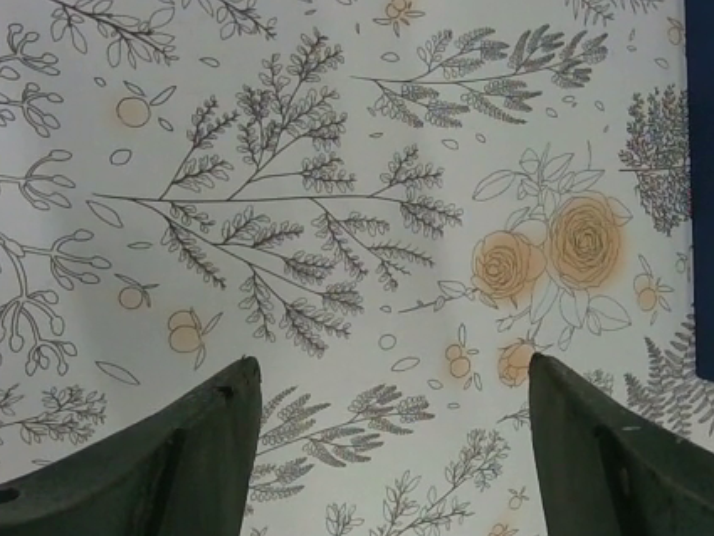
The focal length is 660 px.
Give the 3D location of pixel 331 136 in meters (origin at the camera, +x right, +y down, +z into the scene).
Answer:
(-0.008, -0.043, 0.222)

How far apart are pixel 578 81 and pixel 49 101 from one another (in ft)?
0.620

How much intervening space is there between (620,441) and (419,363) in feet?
0.484

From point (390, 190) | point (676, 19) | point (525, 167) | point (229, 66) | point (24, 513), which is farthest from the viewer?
point (676, 19)

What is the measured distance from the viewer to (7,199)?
0.188 m

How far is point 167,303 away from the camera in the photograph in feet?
0.673

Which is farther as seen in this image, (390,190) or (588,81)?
(588,81)

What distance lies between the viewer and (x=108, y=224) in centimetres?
19.8

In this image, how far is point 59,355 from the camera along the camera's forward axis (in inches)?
7.66

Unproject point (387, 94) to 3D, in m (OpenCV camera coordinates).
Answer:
(0.011, -0.059, 0.228)

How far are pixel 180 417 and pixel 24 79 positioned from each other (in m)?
0.127

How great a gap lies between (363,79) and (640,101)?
0.414 feet

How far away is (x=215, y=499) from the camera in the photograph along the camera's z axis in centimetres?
11.4

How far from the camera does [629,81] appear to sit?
10.57 inches

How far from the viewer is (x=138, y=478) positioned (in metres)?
0.084

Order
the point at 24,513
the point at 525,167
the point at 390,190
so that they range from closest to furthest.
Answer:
the point at 24,513 < the point at 390,190 < the point at 525,167

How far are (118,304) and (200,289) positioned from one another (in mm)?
24

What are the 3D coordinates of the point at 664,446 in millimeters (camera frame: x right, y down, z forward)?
(45, 26, 91)

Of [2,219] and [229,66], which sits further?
[229,66]

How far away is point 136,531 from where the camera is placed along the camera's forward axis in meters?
0.081

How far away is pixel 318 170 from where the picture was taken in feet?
0.724

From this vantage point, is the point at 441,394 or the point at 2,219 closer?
the point at 2,219
